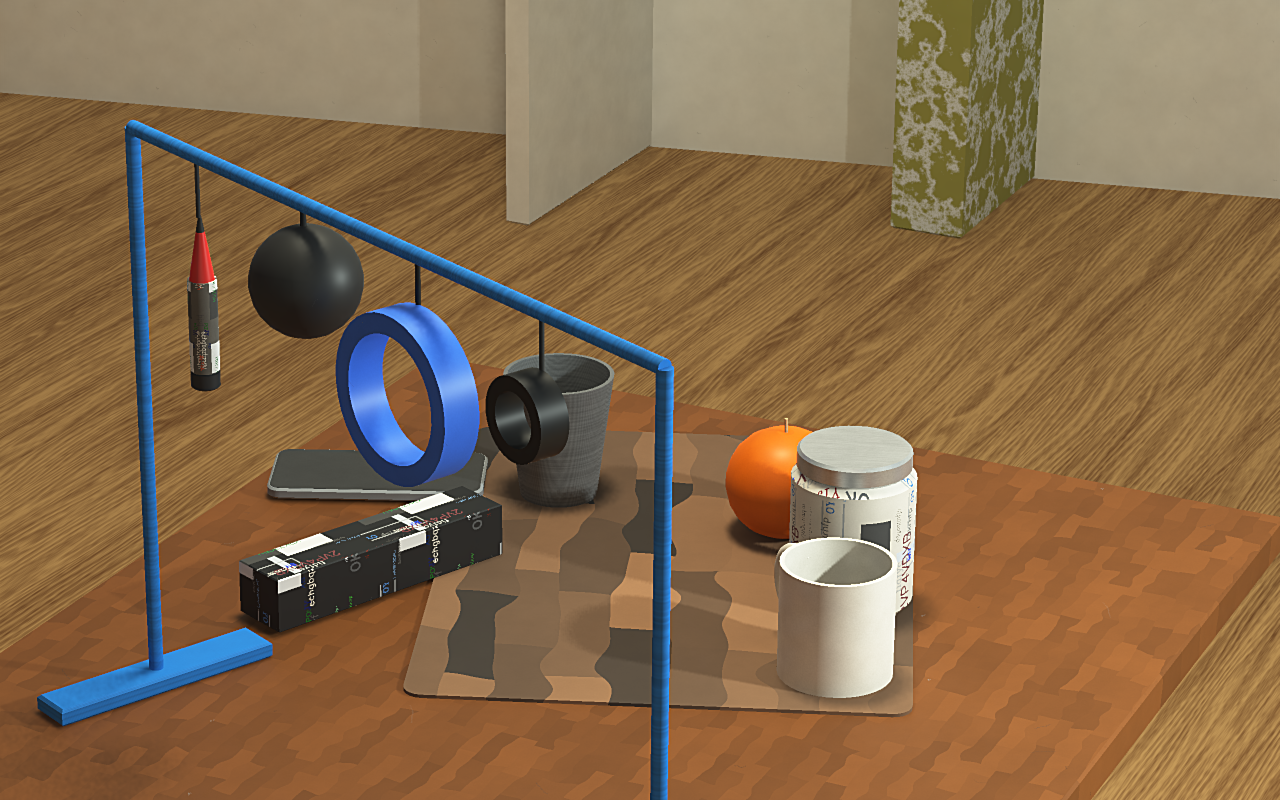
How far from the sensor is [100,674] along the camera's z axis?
93.21 inches

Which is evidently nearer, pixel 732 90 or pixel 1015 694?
pixel 1015 694

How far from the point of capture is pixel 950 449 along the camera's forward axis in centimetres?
453.8

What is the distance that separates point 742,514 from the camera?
2.548 metres

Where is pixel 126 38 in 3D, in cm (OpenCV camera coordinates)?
(-81.3, -57.2, 576.8)

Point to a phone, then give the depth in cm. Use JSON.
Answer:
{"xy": [357, 477], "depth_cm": 264.1}

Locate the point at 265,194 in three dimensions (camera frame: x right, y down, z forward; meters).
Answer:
(-0.216, -0.119, 2.105)

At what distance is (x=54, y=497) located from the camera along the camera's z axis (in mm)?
4373

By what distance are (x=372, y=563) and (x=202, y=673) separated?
0.521ft

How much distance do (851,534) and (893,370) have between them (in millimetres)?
2380

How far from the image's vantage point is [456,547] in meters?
2.508

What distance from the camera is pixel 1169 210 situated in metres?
5.381

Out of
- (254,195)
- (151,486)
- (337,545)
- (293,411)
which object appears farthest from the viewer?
(254,195)

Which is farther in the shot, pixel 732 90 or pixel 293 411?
pixel 732 90

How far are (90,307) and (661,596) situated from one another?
316.4 centimetres

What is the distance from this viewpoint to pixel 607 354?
15.825ft

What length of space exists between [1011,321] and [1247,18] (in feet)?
2.342

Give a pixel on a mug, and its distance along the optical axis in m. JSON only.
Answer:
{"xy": [835, 616], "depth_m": 2.320}

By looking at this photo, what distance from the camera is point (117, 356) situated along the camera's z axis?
15.744 feet
